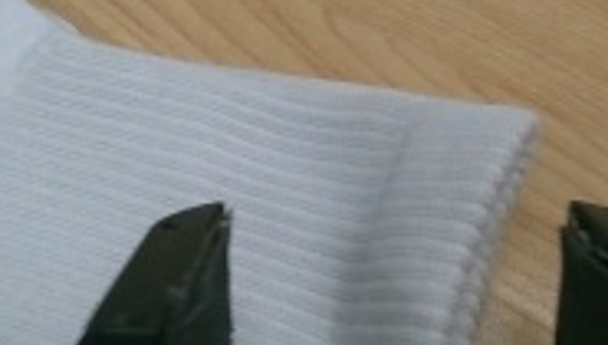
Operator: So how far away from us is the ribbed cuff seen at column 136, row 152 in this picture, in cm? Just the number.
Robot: 13.6
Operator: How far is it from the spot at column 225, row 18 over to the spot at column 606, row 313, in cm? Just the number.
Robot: 11.1
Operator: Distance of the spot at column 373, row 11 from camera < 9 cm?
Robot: No.
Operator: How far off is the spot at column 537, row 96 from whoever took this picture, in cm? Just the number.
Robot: 14.5
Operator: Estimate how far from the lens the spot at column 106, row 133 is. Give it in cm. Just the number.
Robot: 13.9
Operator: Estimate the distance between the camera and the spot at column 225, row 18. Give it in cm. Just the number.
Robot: 16.5
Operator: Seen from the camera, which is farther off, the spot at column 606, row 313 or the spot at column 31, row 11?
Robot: spot at column 31, row 11
